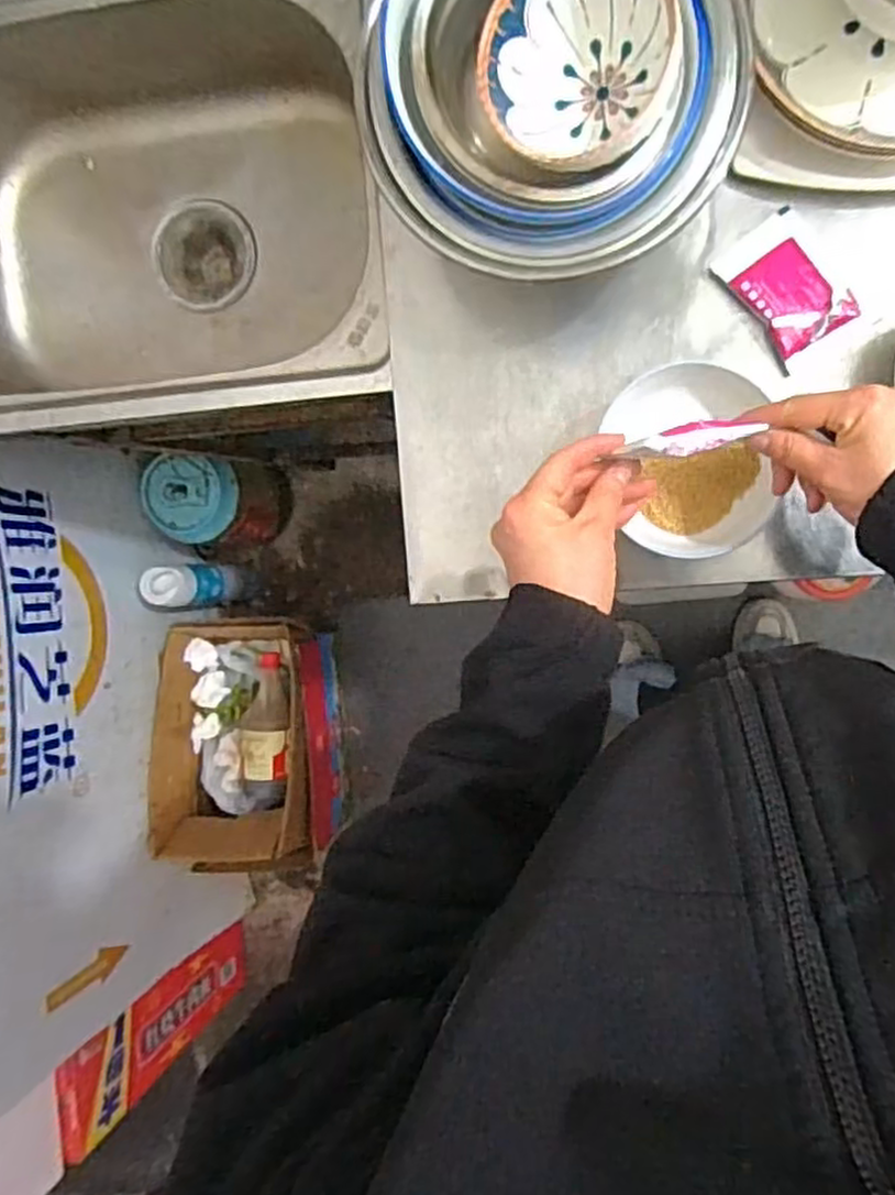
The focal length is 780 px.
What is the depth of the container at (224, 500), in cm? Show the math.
Edge pixels: (139, 494), (291, 512)
True size ~ 24.9 cm
Size in pixels = sqrt((291 - 139)**2 + (512 - 494)**2) = 153 px
Depth = focal length * true size / size in pixels = 780 * 24.9 / 153 = 126.9 cm
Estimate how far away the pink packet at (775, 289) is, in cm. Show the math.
Edge pixels: (745, 234), (824, 338)
True size ~ 8.9 cm
Size in pixels = sqrt((824 - 745)**2 + (338 - 234)**2) = 131 px
Depth = focal length * true size / size in pixels = 780 * 8.9 / 131 = 53.0 cm
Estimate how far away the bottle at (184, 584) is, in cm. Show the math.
Edge pixels: (137, 591), (244, 582)
True size ~ 17.1 cm
Size in pixels = sqrt((244 - 137)**2 + (591 - 582)**2) = 107 px
Depth = focal length * true size / size in pixels = 780 * 17.1 / 107 = 124.7 cm
